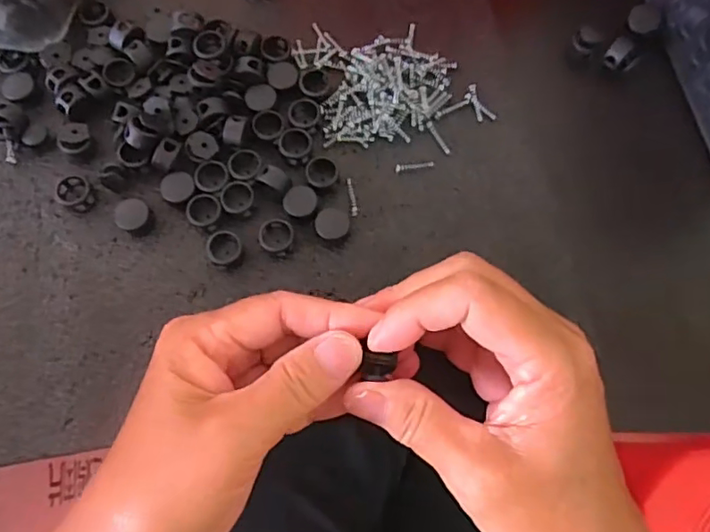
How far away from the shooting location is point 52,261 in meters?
0.276

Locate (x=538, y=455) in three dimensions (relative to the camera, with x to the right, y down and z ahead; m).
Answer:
(0.062, 0.064, 0.197)

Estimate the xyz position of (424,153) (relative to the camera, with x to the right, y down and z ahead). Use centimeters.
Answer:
(3.6, -5.8, 29.8)

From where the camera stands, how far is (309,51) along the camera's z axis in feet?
1.023

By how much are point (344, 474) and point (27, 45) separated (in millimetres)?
315

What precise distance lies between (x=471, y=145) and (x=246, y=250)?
0.128 meters

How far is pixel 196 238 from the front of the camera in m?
0.282

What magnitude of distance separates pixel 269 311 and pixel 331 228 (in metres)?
0.071

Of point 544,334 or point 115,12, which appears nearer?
point 544,334

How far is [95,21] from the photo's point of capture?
30.6 cm

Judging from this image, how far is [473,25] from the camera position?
321 millimetres

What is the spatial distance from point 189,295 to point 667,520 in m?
0.499

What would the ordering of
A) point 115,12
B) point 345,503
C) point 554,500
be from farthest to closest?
point 345,503 > point 115,12 > point 554,500

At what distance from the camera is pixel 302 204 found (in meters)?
0.280

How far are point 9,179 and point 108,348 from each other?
0.357ft

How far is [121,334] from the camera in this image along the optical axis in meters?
0.264

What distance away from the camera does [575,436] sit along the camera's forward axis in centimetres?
19.7

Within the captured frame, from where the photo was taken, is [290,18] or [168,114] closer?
[168,114]

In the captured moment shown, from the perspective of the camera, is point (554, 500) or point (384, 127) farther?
point (384, 127)

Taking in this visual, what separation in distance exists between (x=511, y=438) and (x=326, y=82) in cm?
20.0

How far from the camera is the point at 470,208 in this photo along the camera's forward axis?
0.960 feet

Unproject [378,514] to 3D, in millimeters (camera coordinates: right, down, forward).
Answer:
(15, 160, 371)

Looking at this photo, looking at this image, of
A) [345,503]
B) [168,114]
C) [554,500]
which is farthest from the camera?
[345,503]
